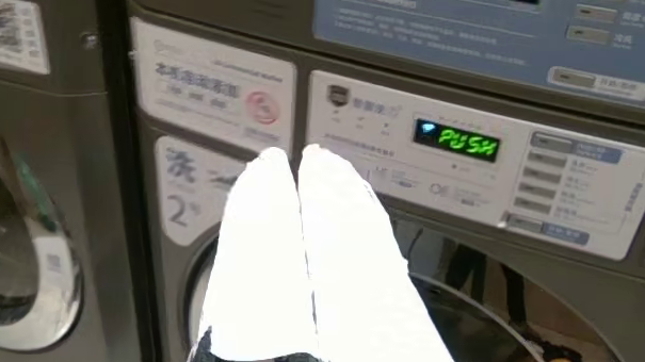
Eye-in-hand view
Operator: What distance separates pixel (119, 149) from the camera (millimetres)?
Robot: around 843 millimeters
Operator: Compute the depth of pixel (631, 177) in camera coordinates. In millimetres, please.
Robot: around 552 millimeters
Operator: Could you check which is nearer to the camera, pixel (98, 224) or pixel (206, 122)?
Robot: pixel (206, 122)
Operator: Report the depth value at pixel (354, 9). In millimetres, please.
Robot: around 559 millimeters
